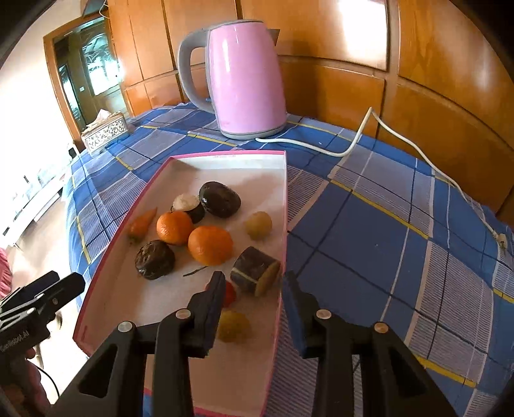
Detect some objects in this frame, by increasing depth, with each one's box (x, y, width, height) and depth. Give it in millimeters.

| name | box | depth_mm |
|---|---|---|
| white tray | [74, 151, 213, 265] | 117 |
| yellow-brown potato | [217, 310, 34, 33] | 126 |
| red tomato | [205, 280, 31, 28] | 148 |
| orange fruit | [188, 226, 45, 40] | 163 |
| black avocado | [135, 240, 40, 40] | 167 |
| orange fruit | [156, 211, 38, 34] | 182 |
| yellow-brown potato | [245, 211, 27, 29] | 191 |
| black avocado | [199, 181, 42, 37] | 205 |
| orange carrot | [128, 207, 29, 36] | 206 |
| pink electric kettle | [178, 20, 109, 120] | 284 |
| silver tissue box | [82, 112, 46, 43] | 453 |

